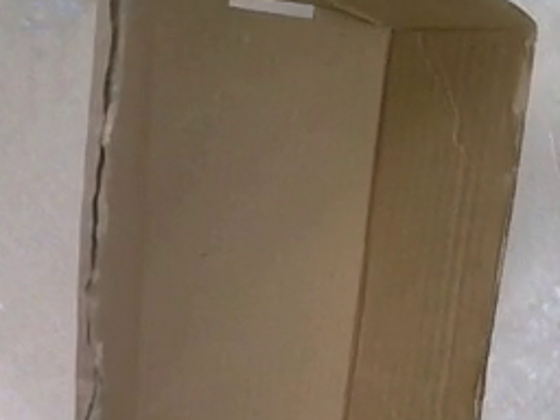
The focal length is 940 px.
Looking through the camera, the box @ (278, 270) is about 11.4 inches away.
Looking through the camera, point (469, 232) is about 11.2 inches away.
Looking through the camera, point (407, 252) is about 11.7 inches away.
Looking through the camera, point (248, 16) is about 10.6 inches away.
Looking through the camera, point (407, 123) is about 11.6 inches away.
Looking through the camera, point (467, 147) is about 11.2 inches away.
